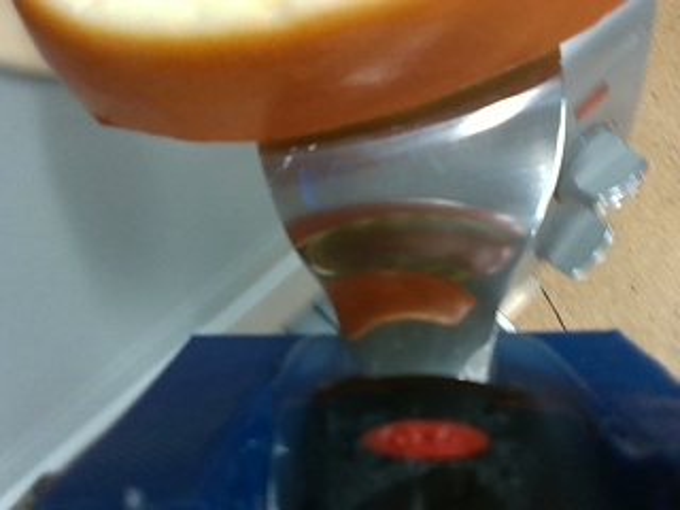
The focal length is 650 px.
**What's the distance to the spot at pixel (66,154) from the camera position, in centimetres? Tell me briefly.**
Maybe 20.4cm.

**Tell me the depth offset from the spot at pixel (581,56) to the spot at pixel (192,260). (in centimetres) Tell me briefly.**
Looks like -3.3cm.

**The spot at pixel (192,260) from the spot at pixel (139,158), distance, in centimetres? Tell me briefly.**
Straight line: 4.0cm.

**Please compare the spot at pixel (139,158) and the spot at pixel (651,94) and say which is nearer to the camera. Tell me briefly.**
The spot at pixel (139,158) is the nearer one.

